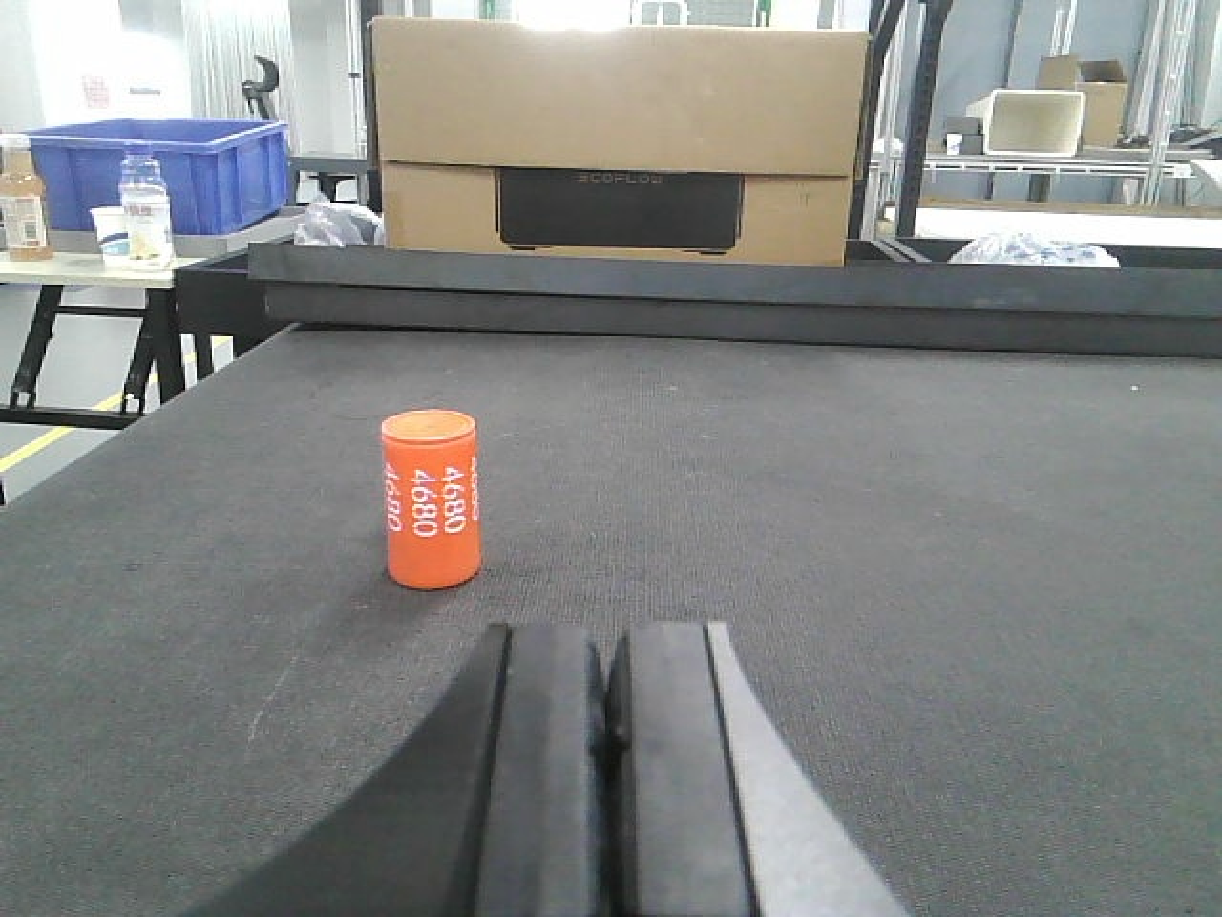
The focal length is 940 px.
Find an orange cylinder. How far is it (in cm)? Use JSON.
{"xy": [430, 497], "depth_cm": 43.8}
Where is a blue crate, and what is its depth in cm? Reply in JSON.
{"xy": [163, 161], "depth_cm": 145.3}
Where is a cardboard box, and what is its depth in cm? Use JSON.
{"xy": [615, 140], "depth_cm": 89.5}
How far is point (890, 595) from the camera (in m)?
0.471
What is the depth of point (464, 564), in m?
0.458
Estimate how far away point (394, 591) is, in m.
0.452
